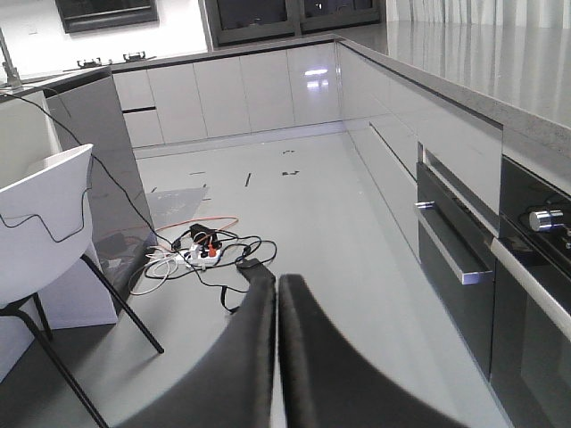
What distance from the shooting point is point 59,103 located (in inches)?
60.18

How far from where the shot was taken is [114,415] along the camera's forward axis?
4.330 feet

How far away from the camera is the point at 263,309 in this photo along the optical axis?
0.10 metres

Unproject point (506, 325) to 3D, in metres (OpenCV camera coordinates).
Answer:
(0.495, 0.282, 0.955)

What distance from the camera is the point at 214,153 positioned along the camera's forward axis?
12.775 feet

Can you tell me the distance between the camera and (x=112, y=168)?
1.90 meters

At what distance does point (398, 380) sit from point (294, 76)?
2913 millimetres

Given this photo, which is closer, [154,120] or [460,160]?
[460,160]

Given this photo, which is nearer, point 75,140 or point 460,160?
point 460,160

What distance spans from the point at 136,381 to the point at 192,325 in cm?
28.4

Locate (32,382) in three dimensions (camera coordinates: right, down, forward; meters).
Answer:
(-0.824, 0.635, 1.504)

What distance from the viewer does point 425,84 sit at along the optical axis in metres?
1.19

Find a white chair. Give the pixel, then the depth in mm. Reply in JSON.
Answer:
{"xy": [45, 215], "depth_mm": 1101}

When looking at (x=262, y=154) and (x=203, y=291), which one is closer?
(x=203, y=291)

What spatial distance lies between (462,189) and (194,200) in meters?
2.08

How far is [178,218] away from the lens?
2646mm

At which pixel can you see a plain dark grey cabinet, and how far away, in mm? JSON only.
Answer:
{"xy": [100, 172], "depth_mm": 1786}

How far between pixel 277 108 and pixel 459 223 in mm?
2887

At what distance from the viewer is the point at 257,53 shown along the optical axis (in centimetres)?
368.3
